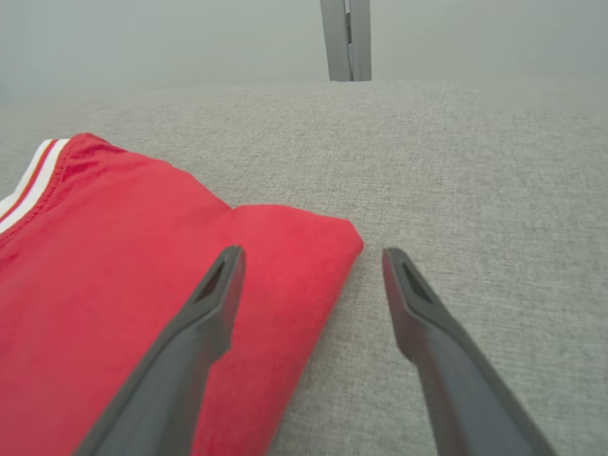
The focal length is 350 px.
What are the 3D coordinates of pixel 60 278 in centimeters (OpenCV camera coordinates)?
(-10.5, 2.2, 14.7)

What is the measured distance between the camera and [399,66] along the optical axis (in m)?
0.571

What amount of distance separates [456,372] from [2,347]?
0.162 metres

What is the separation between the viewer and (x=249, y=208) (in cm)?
15.8

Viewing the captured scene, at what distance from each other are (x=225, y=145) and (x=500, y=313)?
0.667 ft

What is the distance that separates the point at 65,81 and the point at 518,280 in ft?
3.117

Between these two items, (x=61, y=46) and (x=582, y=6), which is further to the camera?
(x=61, y=46)

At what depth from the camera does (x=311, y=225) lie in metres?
0.148

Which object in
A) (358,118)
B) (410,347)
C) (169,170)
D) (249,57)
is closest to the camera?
(410,347)

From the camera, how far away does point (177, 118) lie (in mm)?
311

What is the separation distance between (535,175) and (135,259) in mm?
201

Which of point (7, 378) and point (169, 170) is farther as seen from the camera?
point (169, 170)

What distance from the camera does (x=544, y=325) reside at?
12.8cm

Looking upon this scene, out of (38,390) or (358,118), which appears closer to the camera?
(38,390)

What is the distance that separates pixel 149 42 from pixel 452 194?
68.3 centimetres

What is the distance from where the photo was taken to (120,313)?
133 millimetres

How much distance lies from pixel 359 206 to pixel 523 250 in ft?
0.253

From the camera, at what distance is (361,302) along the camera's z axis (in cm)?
14.5

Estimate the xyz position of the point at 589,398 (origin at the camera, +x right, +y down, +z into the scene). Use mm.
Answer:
(92, 55, 110)

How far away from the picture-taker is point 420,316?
8.0 cm

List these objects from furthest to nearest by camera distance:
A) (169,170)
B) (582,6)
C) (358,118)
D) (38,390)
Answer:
(582,6) → (358,118) → (169,170) → (38,390)

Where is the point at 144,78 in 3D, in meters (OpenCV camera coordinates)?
(-0.332, -0.310, 0.711)

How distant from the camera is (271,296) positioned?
128 mm
